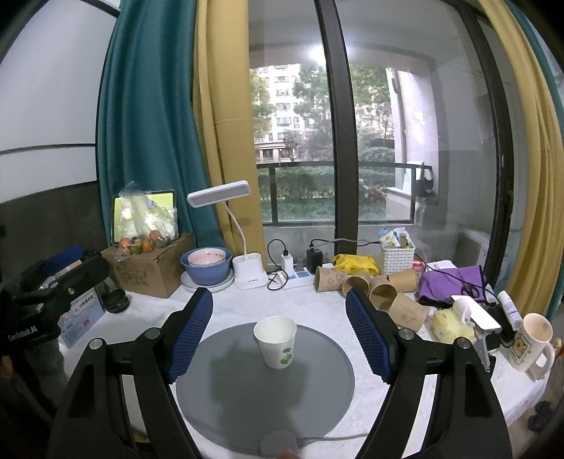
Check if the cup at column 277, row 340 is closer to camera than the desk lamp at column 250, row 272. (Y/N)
Y
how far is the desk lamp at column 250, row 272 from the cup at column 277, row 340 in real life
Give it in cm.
35.3cm
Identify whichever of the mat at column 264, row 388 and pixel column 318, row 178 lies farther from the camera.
Pixel column 318, row 178
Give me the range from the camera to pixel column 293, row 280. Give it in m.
0.625m
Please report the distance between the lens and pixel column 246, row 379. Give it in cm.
31.2cm
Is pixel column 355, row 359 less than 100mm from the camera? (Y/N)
N
